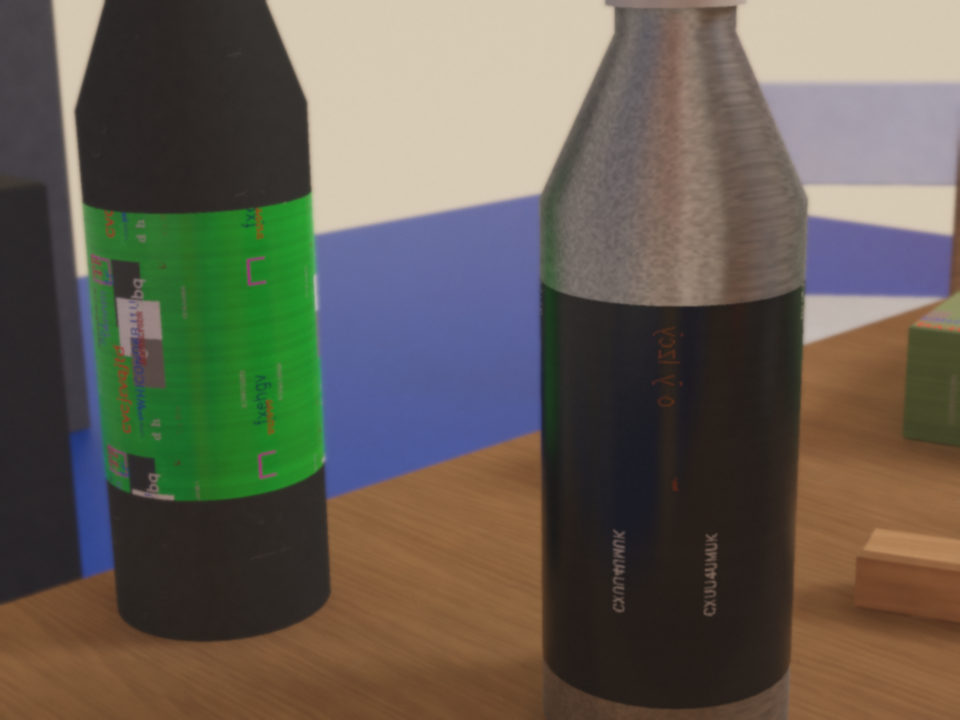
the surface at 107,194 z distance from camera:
387 millimetres.
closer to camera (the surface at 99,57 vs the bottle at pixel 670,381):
The bottle at pixel 670,381.
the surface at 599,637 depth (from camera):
343 millimetres.
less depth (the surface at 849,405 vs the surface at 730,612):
The surface at 730,612.
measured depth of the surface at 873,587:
420 millimetres.
